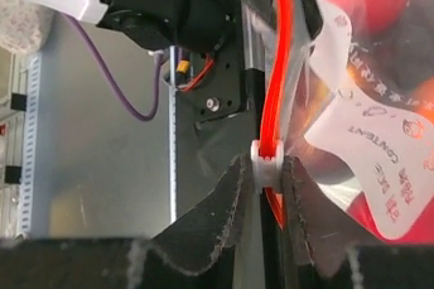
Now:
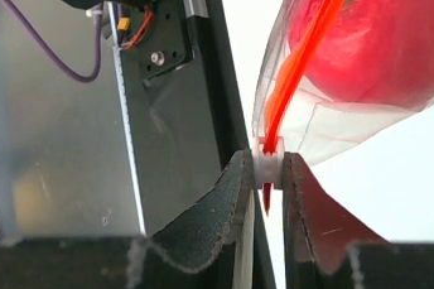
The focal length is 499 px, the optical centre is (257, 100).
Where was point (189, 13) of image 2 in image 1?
[248, 65]
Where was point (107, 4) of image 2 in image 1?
[171, 47]
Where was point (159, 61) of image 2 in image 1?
[214, 107]
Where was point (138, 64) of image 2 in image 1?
[192, 108]
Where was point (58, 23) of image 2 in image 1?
[119, 56]
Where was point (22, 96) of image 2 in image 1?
[74, 119]
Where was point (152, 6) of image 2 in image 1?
[213, 55]
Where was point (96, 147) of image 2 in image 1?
[139, 179]
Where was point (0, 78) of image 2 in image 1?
[55, 100]
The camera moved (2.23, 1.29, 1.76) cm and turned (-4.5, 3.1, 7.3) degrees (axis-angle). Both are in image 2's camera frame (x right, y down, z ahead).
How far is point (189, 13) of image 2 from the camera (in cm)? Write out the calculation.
In image 1: (248, 65)
Lens distortion: small
Corrected for the turn = (248, 65) rotated by (4.5, -3.1, -7.3) degrees = (214, 28)
Shift in x = 214 - 189 = 25 px
Pixels from centre = 214 - 257 = -43 px
Depth = (focal length * move right - pixels from centre * move ahead) / shift = (499 * 2.23 - (-43) * 1.76) / 25 = (1112.77 - (-75.68)) / 25 = 1188.45 / 25 = 47.5 cm
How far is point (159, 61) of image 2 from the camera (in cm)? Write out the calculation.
In image 1: (214, 107)
Lens distortion: small
Corrected for the turn = (214, 107) rotated by (4.5, -3.1, -7.3) degrees = (185, 75)
Shift in x = 185 - 159 = 26 px
Pixels from centre = 185 - 257 = -72 px
Depth = (focal length * move right - pixels from centre * move ahead) / shift = (499 * 2.23 - (-72) * 1.76) / 26 = (1112.77 - (-126.72)) / 26 = 1239.49 / 26 = 47.7 cm
